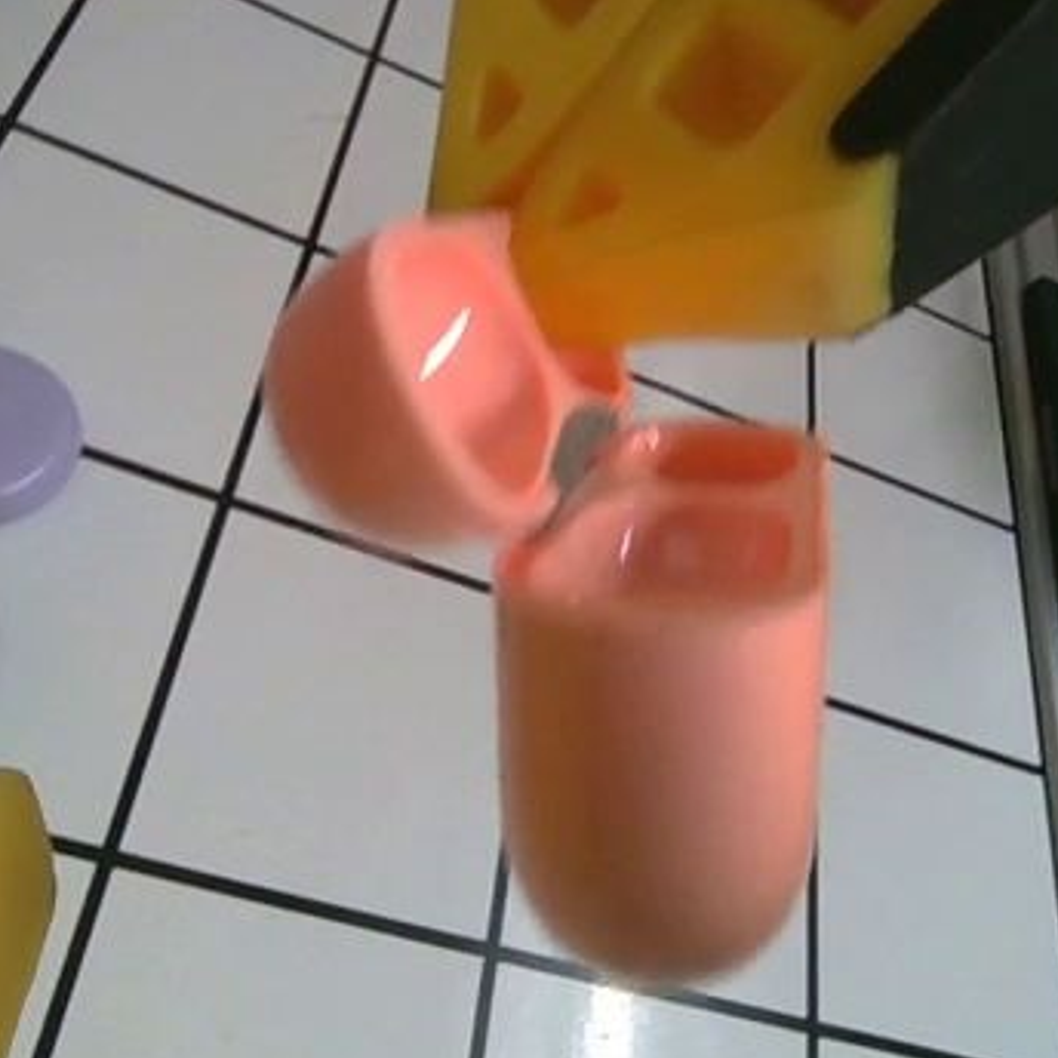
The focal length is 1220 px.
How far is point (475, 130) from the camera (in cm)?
11.1
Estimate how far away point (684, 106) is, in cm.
10.3
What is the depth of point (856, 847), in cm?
38.0
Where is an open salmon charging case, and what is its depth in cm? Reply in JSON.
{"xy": [656, 693], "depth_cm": 7.0}
